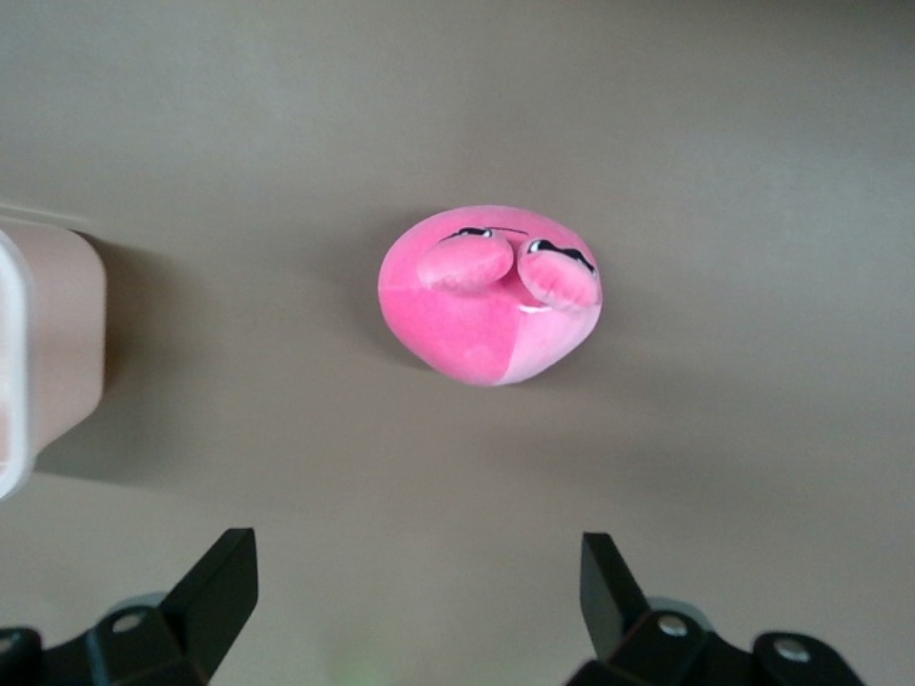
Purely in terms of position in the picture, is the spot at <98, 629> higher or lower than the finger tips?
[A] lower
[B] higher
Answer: [A]
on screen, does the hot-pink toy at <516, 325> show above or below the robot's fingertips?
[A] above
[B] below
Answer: [A]
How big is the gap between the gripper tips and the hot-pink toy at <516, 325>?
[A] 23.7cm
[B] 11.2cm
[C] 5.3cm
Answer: [A]
